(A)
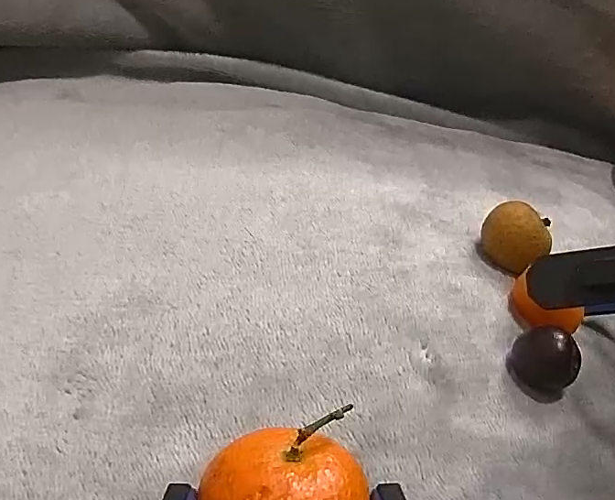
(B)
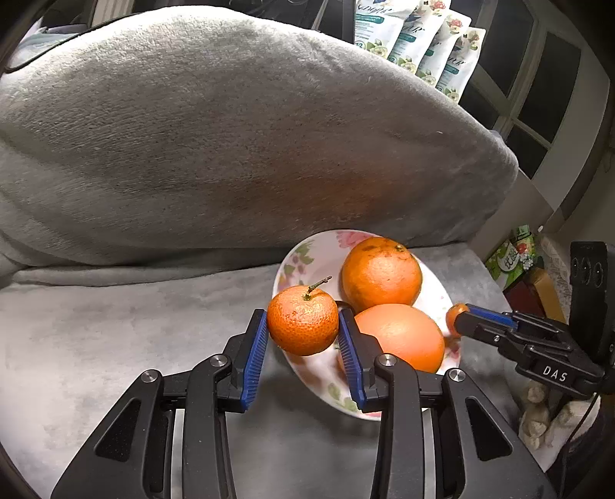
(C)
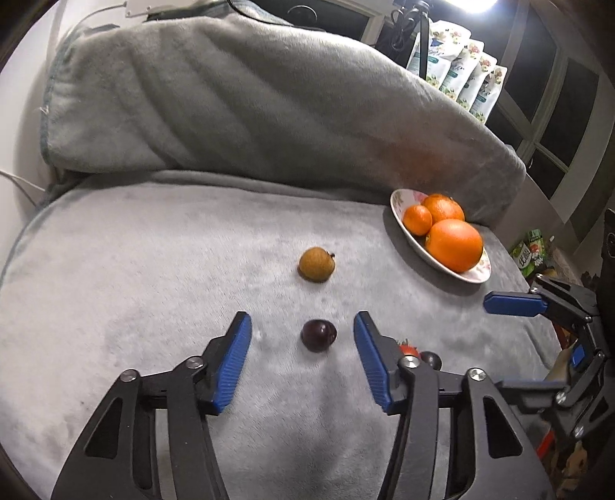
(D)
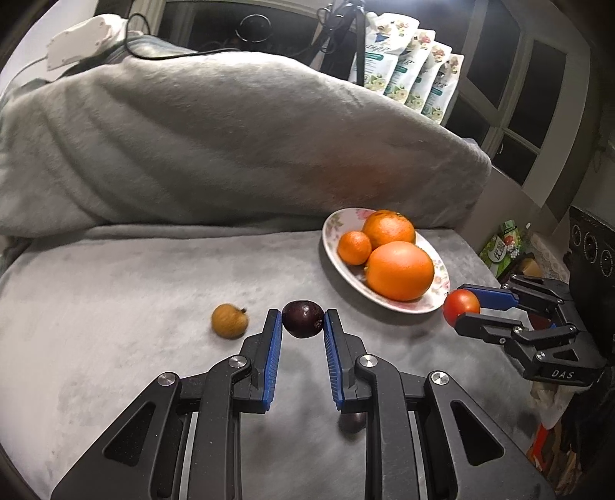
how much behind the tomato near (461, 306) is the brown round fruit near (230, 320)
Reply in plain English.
Measured from the camera, the brown round fruit near (230, 320) sits behind the tomato near (461, 306) by 29 mm.

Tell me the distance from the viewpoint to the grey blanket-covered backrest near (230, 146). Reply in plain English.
The depth at the grey blanket-covered backrest near (230, 146) is 192 mm.

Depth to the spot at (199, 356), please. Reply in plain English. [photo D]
The spot at (199, 356) sits 158 mm from the camera.

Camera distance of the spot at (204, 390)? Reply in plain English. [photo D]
Along the camera's viewing axis, the spot at (204, 390) is 61 mm out.

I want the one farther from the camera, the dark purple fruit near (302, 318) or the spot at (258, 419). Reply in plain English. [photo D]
Between the dark purple fruit near (302, 318) and the spot at (258, 419), the more distant from the lens is the spot at (258, 419).

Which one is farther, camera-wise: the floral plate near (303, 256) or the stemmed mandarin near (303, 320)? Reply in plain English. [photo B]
Comparing the stemmed mandarin near (303, 320) and the floral plate near (303, 256), the more distant object is the floral plate.

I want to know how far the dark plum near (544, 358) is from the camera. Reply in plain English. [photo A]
In camera coordinates, the dark plum near (544, 358) has a depth of 159 mm.

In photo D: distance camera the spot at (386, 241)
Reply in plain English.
Looking through the camera, the spot at (386, 241) is about 264 mm away.

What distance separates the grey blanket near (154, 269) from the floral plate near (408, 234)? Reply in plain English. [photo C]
The segment joining the grey blanket near (154, 269) and the floral plate near (408, 234) has a length of 246 mm.

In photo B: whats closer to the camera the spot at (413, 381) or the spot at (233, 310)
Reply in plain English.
When the spot at (413, 381) and the spot at (233, 310) are compared by distance to the camera, the closer is the spot at (413, 381).

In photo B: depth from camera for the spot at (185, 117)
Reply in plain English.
Seen from the camera, the spot at (185, 117) lies at a depth of 90 mm.

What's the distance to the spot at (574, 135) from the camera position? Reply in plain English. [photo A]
The distance between the lens and the spot at (574, 135) is 337 mm.

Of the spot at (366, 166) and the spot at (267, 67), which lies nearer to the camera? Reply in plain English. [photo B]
Of the spot at (366, 166) and the spot at (267, 67), the lower depth value goes to the spot at (267, 67).

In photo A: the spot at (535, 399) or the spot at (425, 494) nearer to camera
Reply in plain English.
Comparing the spot at (535, 399) with the spot at (425, 494), the nearer to the camera is the spot at (425, 494).

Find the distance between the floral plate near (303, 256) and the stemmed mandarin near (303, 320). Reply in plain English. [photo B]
A straight line from the floral plate near (303, 256) to the stemmed mandarin near (303, 320) would be 101 mm long.

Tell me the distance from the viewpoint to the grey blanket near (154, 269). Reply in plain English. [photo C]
Measured from the camera, the grey blanket near (154, 269) is 157 mm away.

